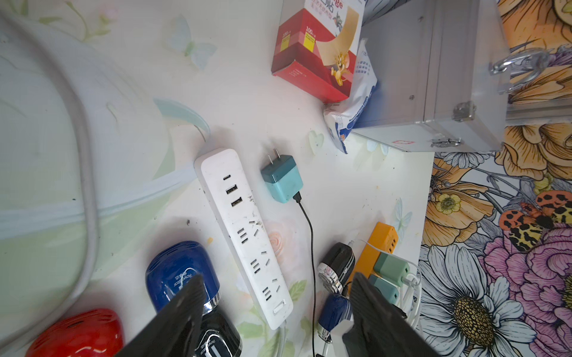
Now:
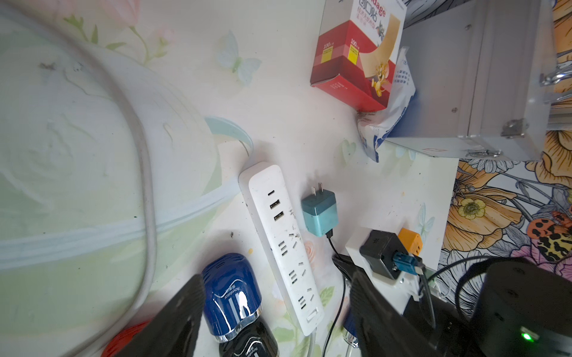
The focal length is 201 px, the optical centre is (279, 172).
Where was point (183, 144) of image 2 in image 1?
[130, 125]
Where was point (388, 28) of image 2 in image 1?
[346, 20]
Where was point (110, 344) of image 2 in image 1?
[41, 337]
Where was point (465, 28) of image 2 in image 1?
[418, 20]
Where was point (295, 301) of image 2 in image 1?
[259, 292]
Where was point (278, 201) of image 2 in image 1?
[235, 186]
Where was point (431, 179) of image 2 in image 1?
[406, 174]
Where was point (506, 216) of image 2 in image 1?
[480, 210]
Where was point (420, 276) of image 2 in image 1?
moved
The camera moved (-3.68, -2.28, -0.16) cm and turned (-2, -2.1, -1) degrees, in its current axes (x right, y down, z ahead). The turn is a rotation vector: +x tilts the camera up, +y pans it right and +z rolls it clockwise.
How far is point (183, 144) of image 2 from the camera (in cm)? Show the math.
In image 1: (130, 125)
Lens distortion: small
Without the rotation = (130, 125) rotated by (2, 2.1, 1) degrees = (141, 116)
Shift in x = 141 − 183 = -42 px
Pixels from centre = 141 − 279 = -138 px
Depth = (focal length × move right − pixels from centre × move ahead) ÷ shift = (201 × (-3.68) − (-138) × (-0.16)) ÷ (-42) = (-739.68 − 22.08) ÷ (-42) = -761.76 ÷ (-42) = 18.1 cm
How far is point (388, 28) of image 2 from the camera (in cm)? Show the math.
In image 1: (346, 20)
Lens distortion: small, but non-square pixels can throw off triangulation
Depth by eye ≈ 25.1 cm
